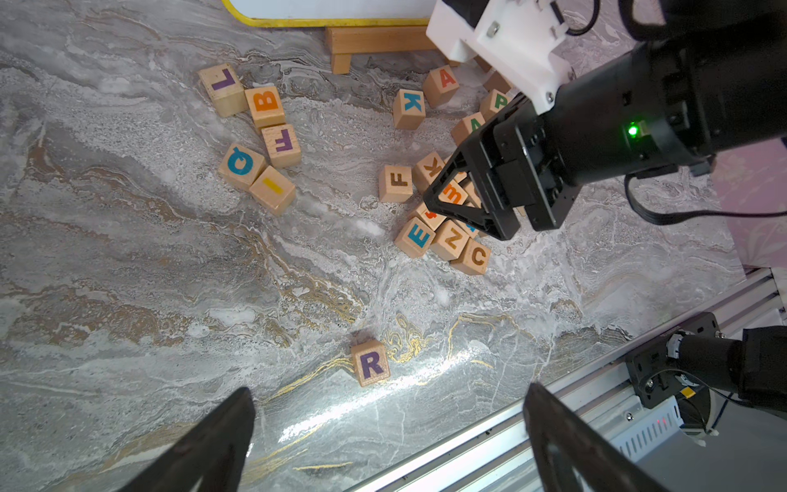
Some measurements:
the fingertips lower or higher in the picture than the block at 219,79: lower
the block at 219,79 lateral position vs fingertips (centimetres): left 15.8
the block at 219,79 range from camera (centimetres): 25.6
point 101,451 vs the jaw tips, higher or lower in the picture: lower
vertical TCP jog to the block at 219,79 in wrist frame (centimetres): up 9.9
